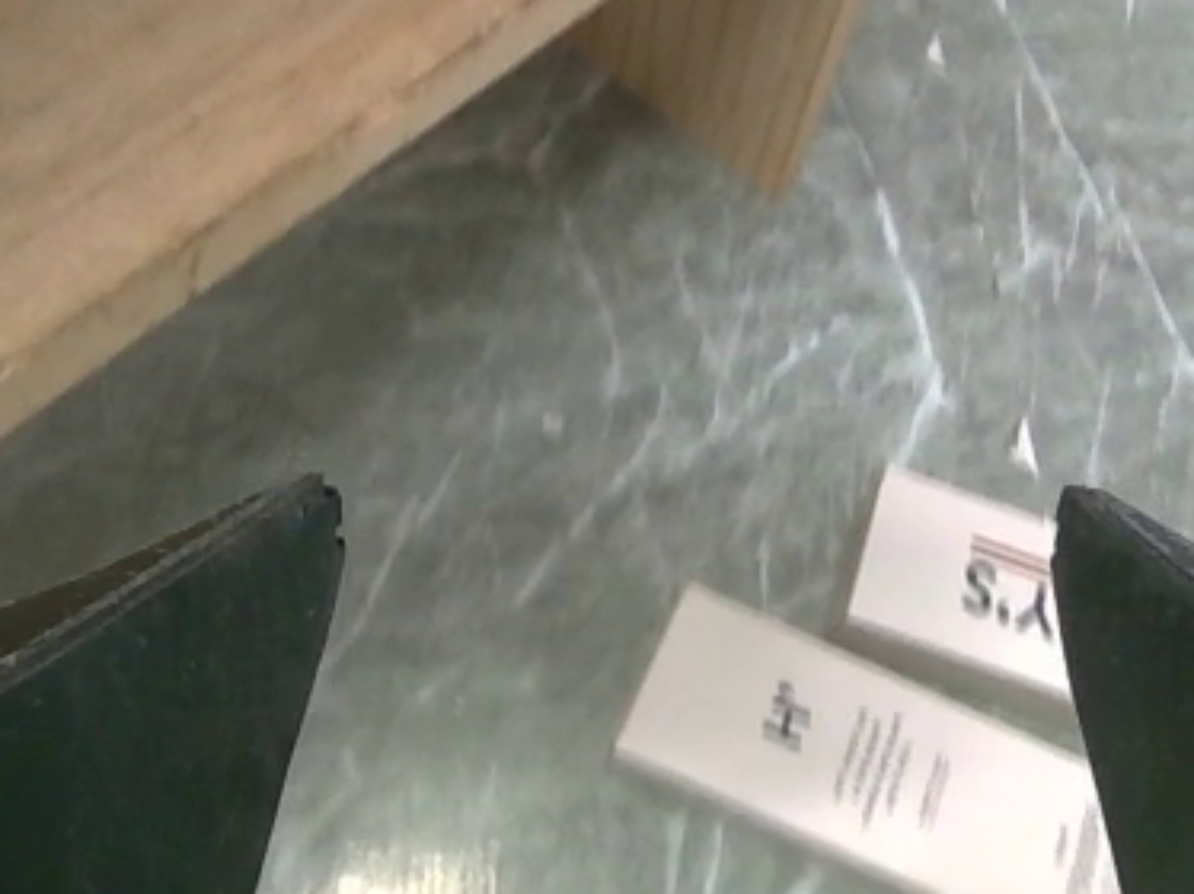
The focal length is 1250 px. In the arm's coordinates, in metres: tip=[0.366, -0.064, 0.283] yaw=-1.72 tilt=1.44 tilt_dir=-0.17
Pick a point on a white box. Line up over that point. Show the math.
White box: at (844, 755)
Spot straight below the gripper: (550, 880)
Error right in the picture ≈ 0.082 m
Error up in the picture ≈ 0.034 m
Picture right, in the arm's axes = (cos(yaw), sin(yaw)) = (cos(-1.72), sin(-1.72)) = (-0.149, -0.989)
Picture up, in the arm's axes = (-sin(yaw), cos(yaw)) = (0.989, -0.149)
Move = error right · picture right + error up · picture up = 0.082 · (-0.149, -0.989) + 0.034 · (0.989, -0.149) = (0.021, -0.086) m
Goal = tip + move = (0.366, -0.064) + (0.021, -0.086) = (0.387, -0.150) m
Distance to move = √(0.021² + (-0.086)²) = 0.089 m
Lined up before the move (within 0.02 m)? 0.089 ≥ 0.02, so no
